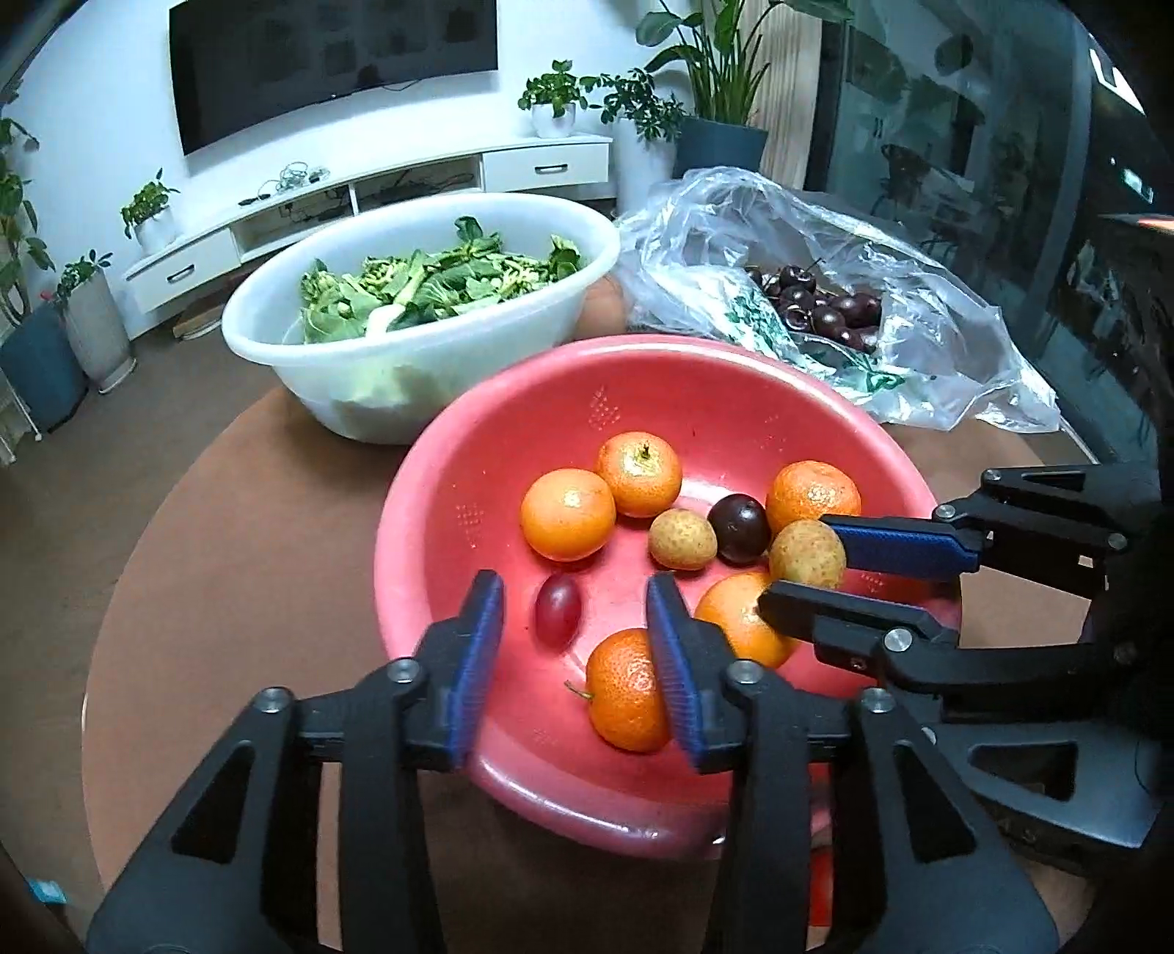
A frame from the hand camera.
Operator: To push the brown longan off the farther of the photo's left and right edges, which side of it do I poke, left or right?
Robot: Right
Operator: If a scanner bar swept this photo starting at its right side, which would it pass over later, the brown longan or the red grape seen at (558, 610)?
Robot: The red grape
